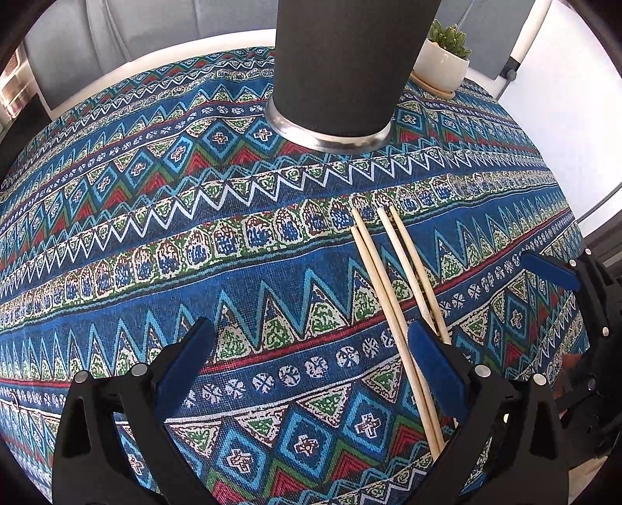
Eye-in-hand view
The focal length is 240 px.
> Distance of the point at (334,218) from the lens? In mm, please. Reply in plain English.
The depth of the point at (334,218) is 148 millimetres.
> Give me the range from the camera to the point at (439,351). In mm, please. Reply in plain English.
The point at (439,351) appears at a camera distance of 80 millimetres.
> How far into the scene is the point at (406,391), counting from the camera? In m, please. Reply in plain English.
The distance from the camera to the point at (406,391) is 0.112 metres.
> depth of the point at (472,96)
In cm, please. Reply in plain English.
The distance between the lens and the point at (472,96) is 29.7 centimetres.
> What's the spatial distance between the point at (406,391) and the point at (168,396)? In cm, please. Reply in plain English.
A string stretched from the point at (406,391) to the point at (168,396) would measure 12.0 centimetres.
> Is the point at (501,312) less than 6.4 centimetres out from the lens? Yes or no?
no
